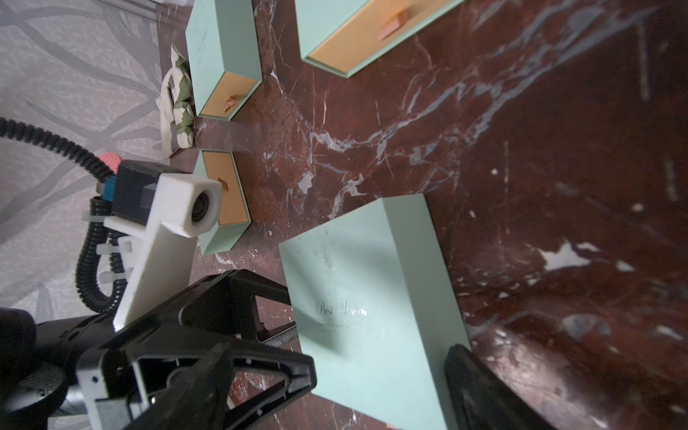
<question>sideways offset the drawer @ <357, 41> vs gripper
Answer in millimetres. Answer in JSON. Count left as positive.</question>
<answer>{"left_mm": -9}</answer>
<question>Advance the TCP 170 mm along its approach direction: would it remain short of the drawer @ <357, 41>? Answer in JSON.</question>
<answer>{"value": false}</answer>
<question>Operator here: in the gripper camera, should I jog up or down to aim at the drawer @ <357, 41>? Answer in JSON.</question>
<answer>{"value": "up"}</answer>
